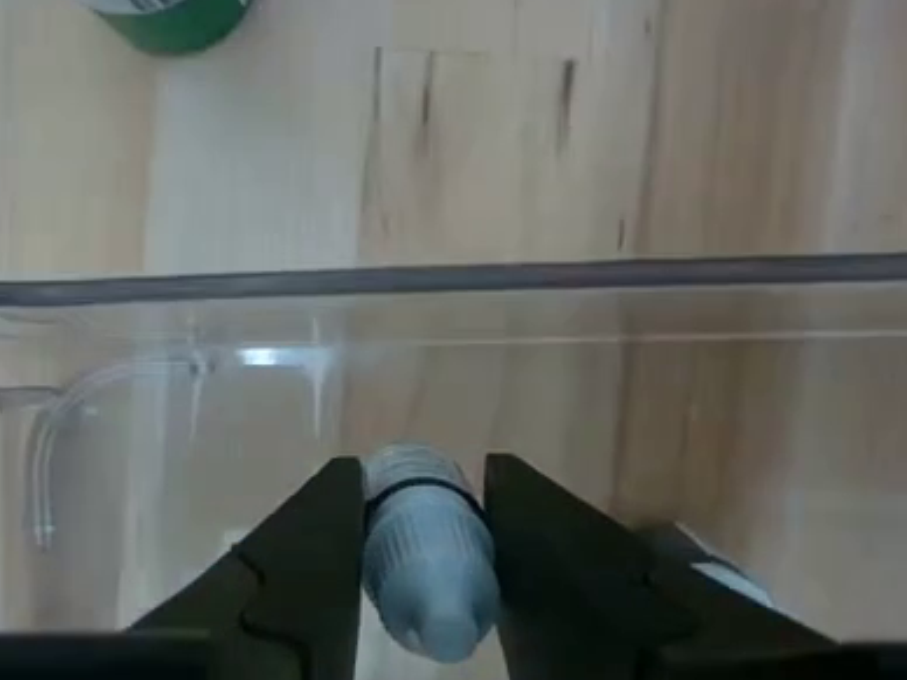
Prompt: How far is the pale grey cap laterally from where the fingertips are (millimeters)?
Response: left by 2 mm

